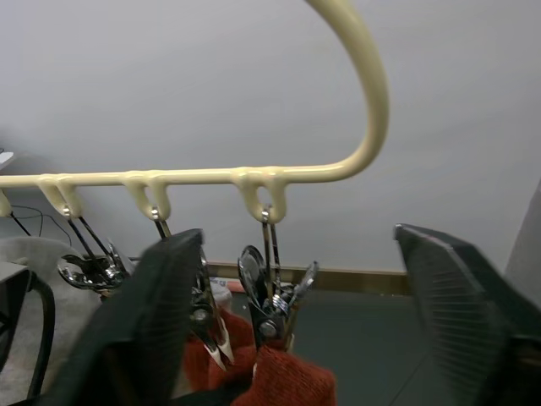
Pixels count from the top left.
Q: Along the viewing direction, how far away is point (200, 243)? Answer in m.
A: 0.111 metres.
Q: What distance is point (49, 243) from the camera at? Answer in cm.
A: Around 20.0 centimetres.
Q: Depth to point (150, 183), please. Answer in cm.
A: Approximately 15.7 centimetres.
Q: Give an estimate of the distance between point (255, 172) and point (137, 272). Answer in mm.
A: About 83 millimetres apart.
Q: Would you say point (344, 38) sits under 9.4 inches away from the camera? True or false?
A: true
